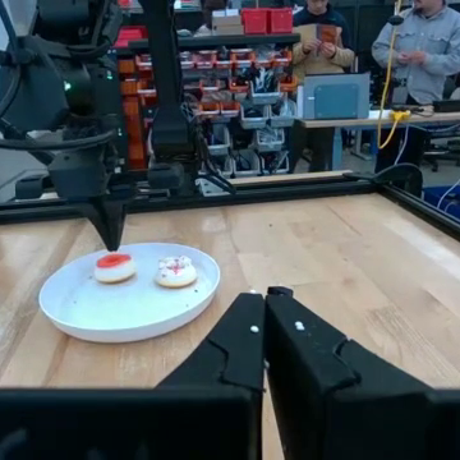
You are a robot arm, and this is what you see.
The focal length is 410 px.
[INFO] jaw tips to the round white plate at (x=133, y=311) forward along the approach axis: 11in
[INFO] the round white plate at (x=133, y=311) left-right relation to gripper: left
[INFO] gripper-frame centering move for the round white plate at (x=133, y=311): 4in left, 7in down
